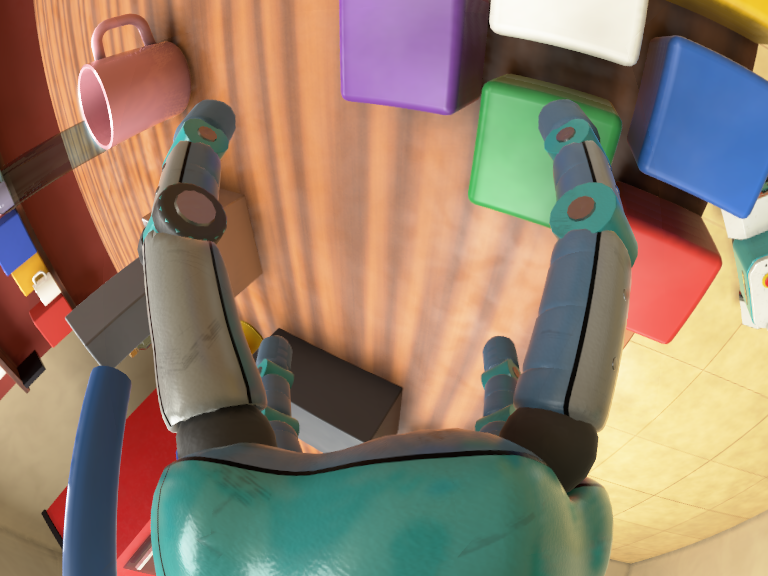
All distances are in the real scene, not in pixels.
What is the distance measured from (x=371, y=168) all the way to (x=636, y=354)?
136.8cm

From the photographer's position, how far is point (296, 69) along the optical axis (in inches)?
8.29

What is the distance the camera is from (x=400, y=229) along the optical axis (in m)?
0.256

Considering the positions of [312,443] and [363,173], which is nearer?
[363,173]

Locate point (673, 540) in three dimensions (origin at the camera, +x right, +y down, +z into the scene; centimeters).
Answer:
(242.3, 211.3, 174.1)

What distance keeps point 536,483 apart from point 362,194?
241mm

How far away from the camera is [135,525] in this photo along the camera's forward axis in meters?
1.129

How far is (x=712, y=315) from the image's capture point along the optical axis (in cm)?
86.3

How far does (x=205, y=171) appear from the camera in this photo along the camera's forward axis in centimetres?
6.7

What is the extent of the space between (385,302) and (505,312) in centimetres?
10.7

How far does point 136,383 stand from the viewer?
2771 millimetres

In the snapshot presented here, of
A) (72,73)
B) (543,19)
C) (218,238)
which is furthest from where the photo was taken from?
(72,73)

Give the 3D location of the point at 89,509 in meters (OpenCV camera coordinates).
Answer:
(-0.173, 0.130, 0.130)

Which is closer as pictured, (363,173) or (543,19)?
(543,19)

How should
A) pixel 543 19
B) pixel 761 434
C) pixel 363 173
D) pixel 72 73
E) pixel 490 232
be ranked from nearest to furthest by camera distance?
pixel 543 19 < pixel 490 232 < pixel 363 173 < pixel 72 73 < pixel 761 434

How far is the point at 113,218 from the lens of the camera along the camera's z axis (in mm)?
578

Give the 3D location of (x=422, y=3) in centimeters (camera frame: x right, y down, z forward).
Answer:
(1.6, -11.5, 11.2)

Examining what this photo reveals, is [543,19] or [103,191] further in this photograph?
[103,191]

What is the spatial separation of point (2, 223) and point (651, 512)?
392.1 cm

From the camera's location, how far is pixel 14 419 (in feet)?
5.140

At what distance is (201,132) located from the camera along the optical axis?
73 millimetres

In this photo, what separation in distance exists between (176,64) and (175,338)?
1.046 feet

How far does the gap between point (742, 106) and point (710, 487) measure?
251.5 cm
